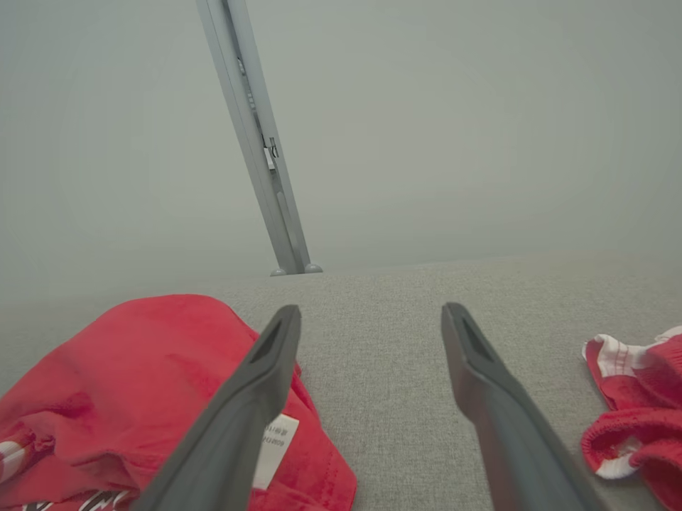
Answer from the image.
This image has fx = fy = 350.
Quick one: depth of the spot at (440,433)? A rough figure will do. 20 cm
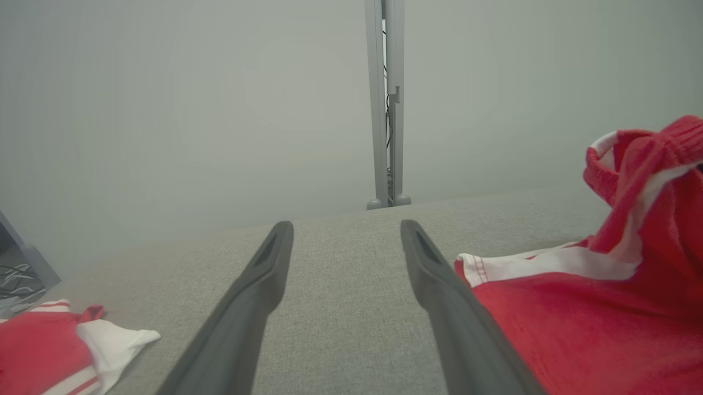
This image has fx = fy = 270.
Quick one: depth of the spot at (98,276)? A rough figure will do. 33 cm
